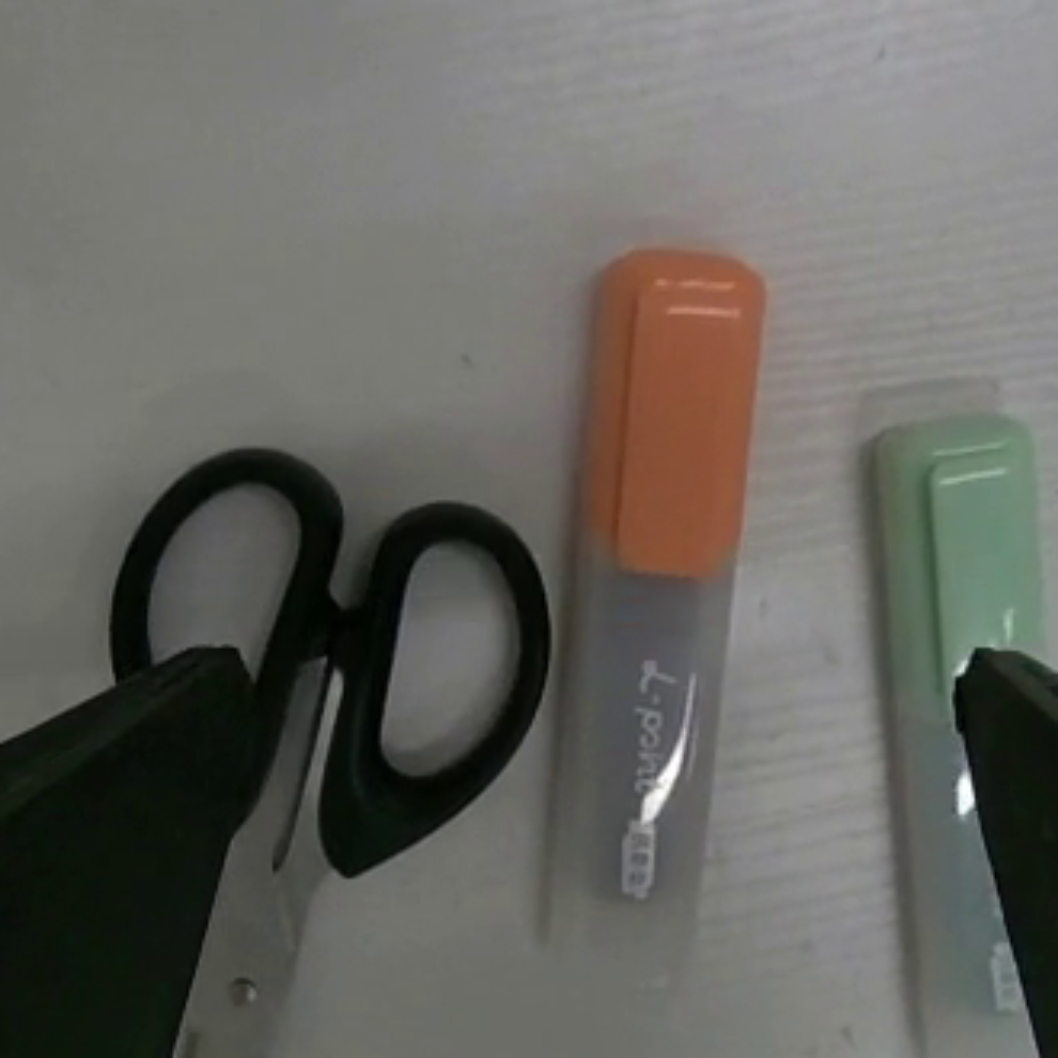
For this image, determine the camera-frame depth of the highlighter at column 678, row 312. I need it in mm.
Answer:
Looks like 176 mm.
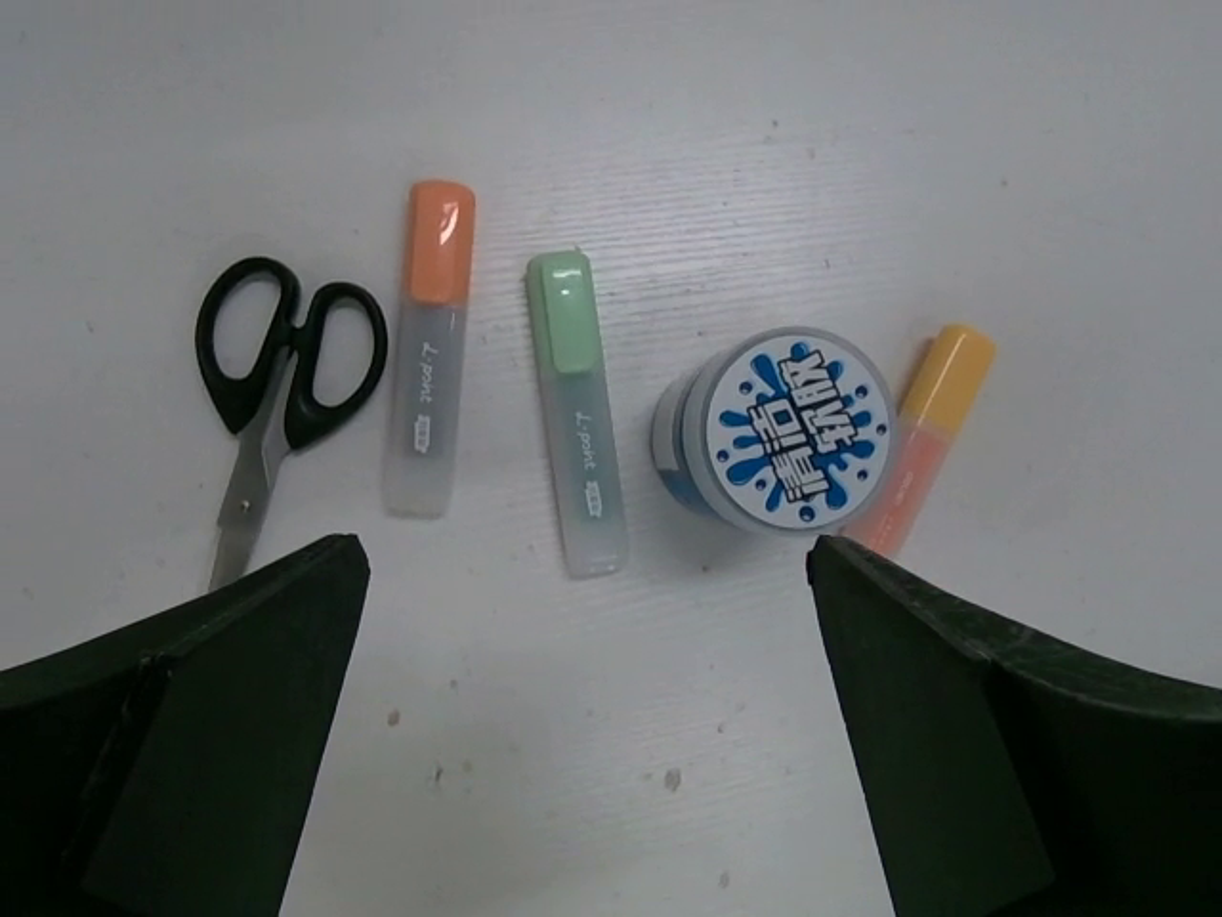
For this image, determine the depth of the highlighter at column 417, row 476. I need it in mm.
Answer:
Looks like 269 mm.
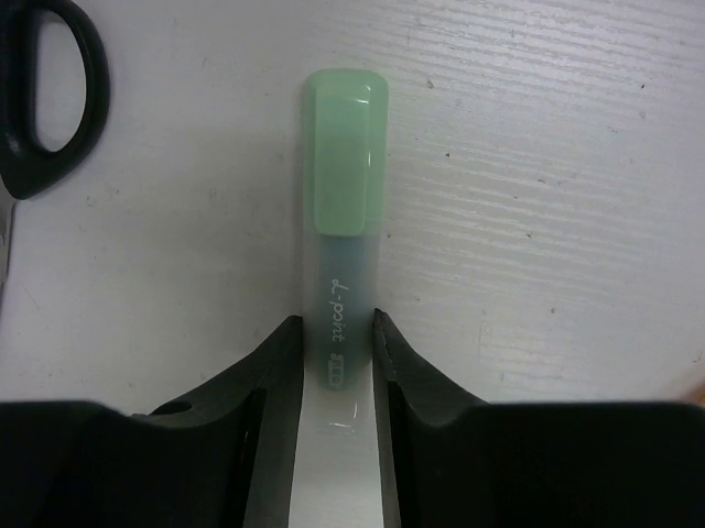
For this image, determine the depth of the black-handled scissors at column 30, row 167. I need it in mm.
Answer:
Looks like 135 mm.
